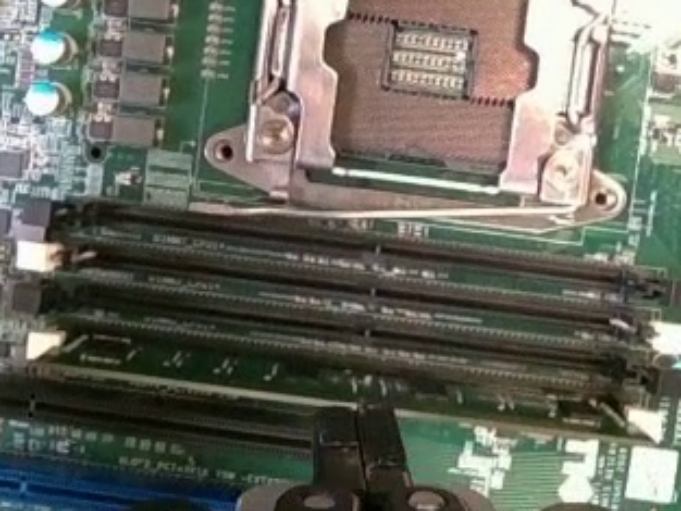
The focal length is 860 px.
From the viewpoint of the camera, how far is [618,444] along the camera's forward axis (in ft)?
0.718

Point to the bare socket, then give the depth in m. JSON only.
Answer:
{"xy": [425, 55], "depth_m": 0.206}

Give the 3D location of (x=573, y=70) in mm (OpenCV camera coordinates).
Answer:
(55, -44, 204)

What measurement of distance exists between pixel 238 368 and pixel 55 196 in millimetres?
63

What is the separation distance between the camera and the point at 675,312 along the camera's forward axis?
0.212 m

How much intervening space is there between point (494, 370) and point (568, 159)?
5.4 cm

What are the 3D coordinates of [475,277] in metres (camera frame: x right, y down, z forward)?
(0.033, 0.005, 0.212)

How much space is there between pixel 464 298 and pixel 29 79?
4.74 inches

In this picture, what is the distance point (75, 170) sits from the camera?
0.689 ft

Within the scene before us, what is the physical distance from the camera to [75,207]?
197 millimetres

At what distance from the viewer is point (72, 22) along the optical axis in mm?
205

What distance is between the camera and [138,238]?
0.691 feet

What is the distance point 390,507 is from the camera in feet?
0.373

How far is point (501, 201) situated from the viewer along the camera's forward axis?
0.209 m

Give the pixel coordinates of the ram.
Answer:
[340, 390]

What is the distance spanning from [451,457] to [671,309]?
6.4 centimetres
